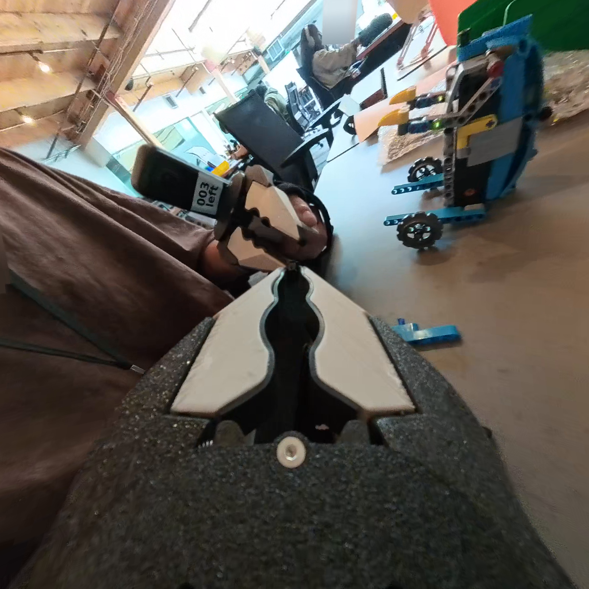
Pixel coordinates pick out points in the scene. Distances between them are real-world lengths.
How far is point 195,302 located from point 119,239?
0.128 metres

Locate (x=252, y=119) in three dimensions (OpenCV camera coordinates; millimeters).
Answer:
(-210, -877, 1238)

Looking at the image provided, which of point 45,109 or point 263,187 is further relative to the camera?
point 45,109

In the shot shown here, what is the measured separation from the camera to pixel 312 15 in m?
4.433

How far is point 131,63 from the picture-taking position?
4200 millimetres

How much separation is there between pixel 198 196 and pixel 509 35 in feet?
0.880

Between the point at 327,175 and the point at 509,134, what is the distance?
0.460 meters

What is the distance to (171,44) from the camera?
193.15 inches

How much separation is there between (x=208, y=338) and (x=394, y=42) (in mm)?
3125

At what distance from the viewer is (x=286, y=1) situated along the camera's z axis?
4494 mm

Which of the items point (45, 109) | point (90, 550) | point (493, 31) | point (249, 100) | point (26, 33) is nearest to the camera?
point (90, 550)

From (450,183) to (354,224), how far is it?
15.0 cm

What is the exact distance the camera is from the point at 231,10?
470.0 centimetres

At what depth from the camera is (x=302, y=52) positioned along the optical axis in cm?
249.3

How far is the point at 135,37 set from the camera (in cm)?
401.0

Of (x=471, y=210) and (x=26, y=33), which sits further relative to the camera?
(x=26, y=33)

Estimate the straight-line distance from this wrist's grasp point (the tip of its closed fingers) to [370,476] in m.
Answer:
0.117

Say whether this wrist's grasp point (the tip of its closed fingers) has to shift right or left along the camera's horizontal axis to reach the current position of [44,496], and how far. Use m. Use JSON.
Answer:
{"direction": "left", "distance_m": 0.194}

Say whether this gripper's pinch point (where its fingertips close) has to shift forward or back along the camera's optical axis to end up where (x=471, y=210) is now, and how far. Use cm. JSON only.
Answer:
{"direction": "forward", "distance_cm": 7.4}

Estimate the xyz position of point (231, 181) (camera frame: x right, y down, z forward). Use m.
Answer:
(-0.067, -0.120, 0.262)

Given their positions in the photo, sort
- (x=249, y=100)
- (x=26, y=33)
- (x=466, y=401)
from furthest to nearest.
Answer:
(x=26, y=33), (x=249, y=100), (x=466, y=401)

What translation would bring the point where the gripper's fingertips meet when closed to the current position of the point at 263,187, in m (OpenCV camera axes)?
(-0.026, -0.074, 0.055)

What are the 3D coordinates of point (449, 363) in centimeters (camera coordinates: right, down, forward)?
(10.4, 4.6, 16.5)

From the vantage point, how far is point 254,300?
0.105m

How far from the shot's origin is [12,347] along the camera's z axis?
218mm

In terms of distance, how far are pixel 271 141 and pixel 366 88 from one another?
494 mm

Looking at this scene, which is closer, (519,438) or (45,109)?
(519,438)
